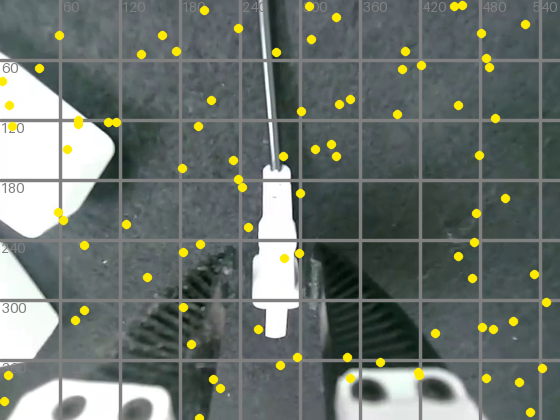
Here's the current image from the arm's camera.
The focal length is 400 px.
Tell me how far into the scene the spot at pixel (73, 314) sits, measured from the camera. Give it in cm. 14.9 cm
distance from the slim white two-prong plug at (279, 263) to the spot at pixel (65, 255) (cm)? 7.4 cm
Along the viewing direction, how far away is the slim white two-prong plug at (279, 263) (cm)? 11.8 cm
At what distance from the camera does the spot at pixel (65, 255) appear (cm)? 13.6 cm
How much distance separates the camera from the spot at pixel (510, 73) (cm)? 10.4 cm
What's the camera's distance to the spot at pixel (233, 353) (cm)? 15.7 cm
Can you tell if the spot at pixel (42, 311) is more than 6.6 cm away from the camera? Yes
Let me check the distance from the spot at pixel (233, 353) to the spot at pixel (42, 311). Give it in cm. 6.9 cm
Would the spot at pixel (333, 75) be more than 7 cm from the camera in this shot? Yes
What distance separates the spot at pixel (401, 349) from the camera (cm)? 8.7 cm
